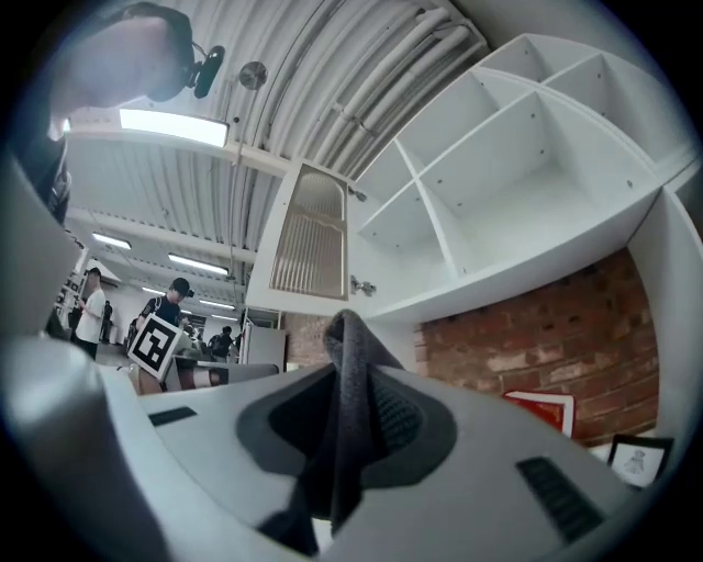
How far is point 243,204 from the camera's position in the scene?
1843 millimetres

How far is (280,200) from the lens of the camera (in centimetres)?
46.4

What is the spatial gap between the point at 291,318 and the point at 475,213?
2.345m

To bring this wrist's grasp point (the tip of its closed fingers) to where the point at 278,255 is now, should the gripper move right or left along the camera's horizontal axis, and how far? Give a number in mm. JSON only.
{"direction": "left", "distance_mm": 185}

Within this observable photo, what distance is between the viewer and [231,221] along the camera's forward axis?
76.55 inches

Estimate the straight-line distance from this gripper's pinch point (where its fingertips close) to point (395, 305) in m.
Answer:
0.280

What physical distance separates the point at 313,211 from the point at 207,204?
7.984 feet

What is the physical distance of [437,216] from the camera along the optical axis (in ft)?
1.092

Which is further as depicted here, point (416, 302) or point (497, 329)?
point (497, 329)

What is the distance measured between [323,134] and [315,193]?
1.272 m

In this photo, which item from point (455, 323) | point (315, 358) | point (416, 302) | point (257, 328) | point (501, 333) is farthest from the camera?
point (257, 328)

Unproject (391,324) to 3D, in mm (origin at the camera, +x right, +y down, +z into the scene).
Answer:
(125, 146, 534)

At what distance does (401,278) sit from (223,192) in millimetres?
2399

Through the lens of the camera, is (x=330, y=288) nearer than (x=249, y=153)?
Yes

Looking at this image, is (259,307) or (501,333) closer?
(259,307)

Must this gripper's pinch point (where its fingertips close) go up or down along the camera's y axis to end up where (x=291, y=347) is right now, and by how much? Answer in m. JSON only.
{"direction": "down", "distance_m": 0.821}

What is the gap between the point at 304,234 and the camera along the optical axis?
46.5cm

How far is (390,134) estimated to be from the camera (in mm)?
996

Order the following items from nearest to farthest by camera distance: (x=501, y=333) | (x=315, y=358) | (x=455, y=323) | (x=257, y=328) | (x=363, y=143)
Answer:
(x=501, y=333) < (x=455, y=323) < (x=363, y=143) < (x=315, y=358) < (x=257, y=328)

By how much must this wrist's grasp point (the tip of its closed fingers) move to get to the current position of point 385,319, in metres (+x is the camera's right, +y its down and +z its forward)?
(0.098, 0.063, 0.368)

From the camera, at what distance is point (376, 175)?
0.683 meters

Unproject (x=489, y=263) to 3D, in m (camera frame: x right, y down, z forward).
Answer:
(0.399, -0.049, 0.408)

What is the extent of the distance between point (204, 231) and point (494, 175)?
3514 mm

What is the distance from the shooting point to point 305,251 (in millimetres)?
445

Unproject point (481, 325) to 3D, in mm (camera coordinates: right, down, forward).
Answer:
(405, 142, 440)

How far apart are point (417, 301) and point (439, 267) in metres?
0.302

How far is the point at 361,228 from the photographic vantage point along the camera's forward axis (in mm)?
576
